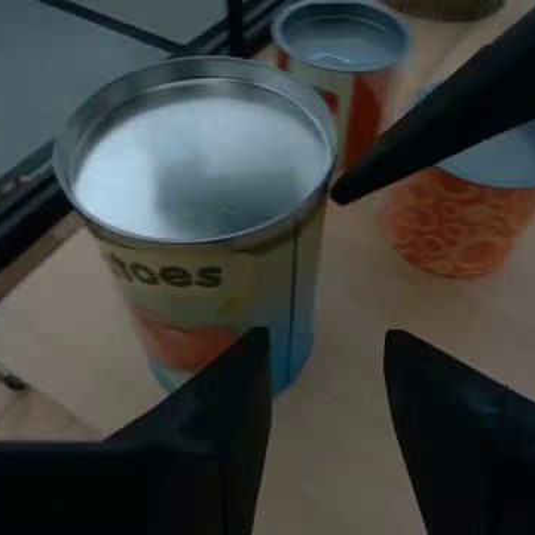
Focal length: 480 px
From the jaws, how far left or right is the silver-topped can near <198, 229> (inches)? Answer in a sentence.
The side-to-side move that centers the gripper on the silver-topped can near <198, 229> is 1.2 in left.
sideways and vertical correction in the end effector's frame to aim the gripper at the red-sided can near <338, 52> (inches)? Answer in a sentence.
The sideways and vertical offset from the gripper's axis to the red-sided can near <338, 52> is 0.4 in right and 2.9 in up.
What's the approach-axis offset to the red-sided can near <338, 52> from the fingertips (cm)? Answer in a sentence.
For the fingertips to be even with the red-sided can near <338, 52>, the arm must advance 14.0 cm.
